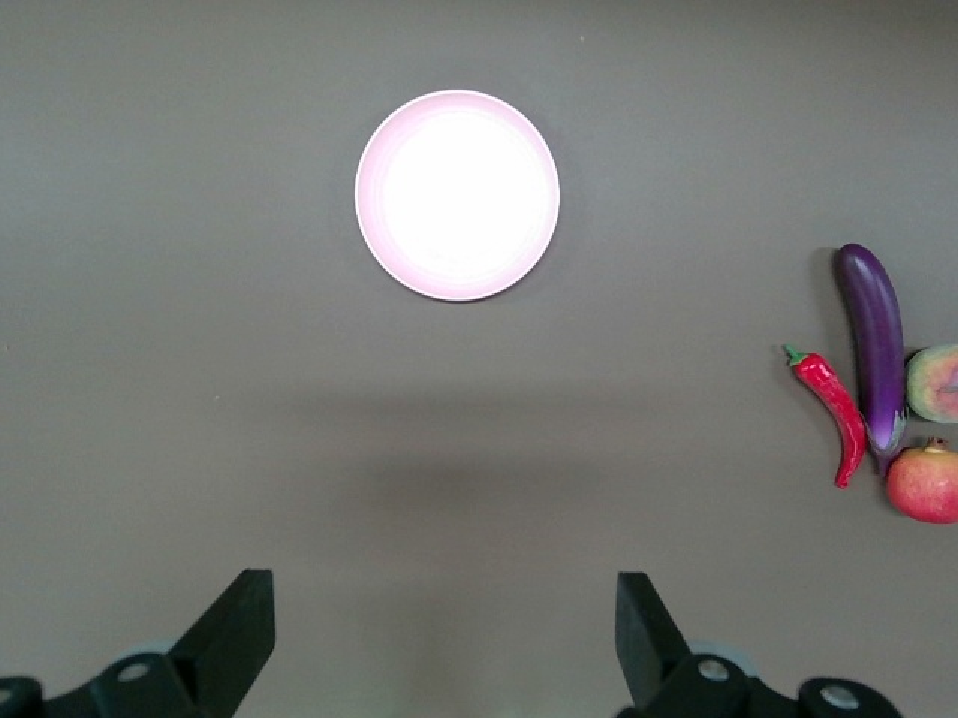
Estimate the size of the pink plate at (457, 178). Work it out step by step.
True size ~ 19.8 cm
Edges: (383, 121), (531, 268)
Size in the image = sqrt((531 - 383)**2 + (268 - 121)**2) = 209 px
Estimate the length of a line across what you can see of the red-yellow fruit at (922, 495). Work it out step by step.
True size ~ 7.6 cm
Edges: (922, 449), (922, 521)
Size in the image = 521 - 449 = 72 px
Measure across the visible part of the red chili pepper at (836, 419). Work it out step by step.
True size ~ 13.4 cm
Edges: (811, 353), (855, 468)
Size in the image = sqrt((855 - 811)**2 + (468 - 353)**2) = 123 px
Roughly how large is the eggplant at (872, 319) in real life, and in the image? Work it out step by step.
True size ~ 22.1 cm
Edges: (859, 245), (896, 454)
Size in the image = sqrt((896 - 859)**2 + (454 - 245)**2) = 212 px
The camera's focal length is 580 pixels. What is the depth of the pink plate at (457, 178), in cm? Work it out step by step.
Depth = focal length * true size / size in the image = 580 * 19.8 / 209 = 54.9 cm
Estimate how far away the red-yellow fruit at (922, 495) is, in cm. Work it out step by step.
Depth = focal length * true size / size in the image = 580 * 7.6 / 72 = 61.2 cm
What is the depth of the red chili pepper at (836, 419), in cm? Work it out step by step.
Depth = focal length * true size / size in the image = 580 * 13.4 / 123 = 63.2 cm
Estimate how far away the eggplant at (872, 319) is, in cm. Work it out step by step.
Depth = focal length * true size / size in the image = 580 * 22.1 / 212 = 60.5 cm
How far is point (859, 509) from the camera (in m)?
0.64
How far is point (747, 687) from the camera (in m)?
0.10
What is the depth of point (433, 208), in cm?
57.5
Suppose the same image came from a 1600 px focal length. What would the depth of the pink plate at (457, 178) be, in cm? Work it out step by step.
Depth = focal length * true size / size in the image = 1600 * 19.8 / 209 = 151.6 cm
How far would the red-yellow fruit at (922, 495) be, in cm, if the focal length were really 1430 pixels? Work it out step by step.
Depth = focal length * true size / size in the image = 1430 * 7.6 / 72 = 150.9 cm
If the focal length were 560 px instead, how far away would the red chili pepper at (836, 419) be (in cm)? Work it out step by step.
Depth = focal length * true size / size in the image = 560 * 13.4 / 123 = 61.0 cm
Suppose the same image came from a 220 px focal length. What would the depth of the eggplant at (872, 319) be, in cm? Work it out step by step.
Depth = focal length * true size / size in the image = 220 * 22.1 / 212 = 22.9 cm
